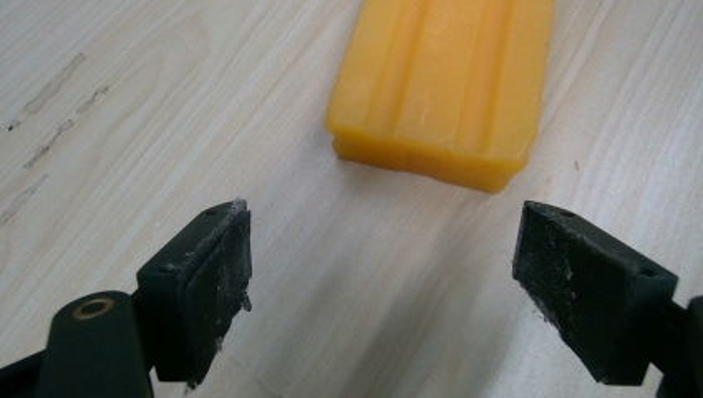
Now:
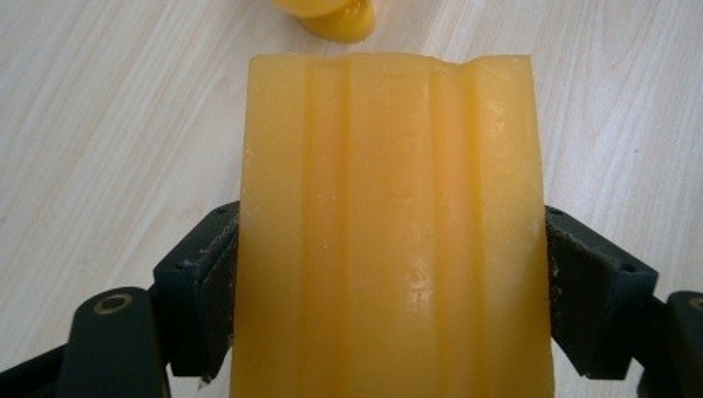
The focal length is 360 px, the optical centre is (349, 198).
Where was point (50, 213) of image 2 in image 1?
out of view
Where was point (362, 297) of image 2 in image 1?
out of view
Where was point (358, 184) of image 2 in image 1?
out of view
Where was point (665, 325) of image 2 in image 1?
on the gripper
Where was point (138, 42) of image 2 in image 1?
out of view
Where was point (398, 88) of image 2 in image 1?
out of view
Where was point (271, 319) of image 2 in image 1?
out of view
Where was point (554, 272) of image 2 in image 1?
on the gripper
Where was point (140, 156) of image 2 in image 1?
out of view
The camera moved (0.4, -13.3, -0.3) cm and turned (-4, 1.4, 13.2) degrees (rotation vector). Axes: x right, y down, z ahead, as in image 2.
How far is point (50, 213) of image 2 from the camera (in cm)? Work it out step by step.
Match in image 1: out of view, so can't triangulate
Estimated depth: about 19.6 cm
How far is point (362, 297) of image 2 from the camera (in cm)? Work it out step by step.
Match in image 1: out of view, so can't triangulate
Estimated depth: about 7.7 cm
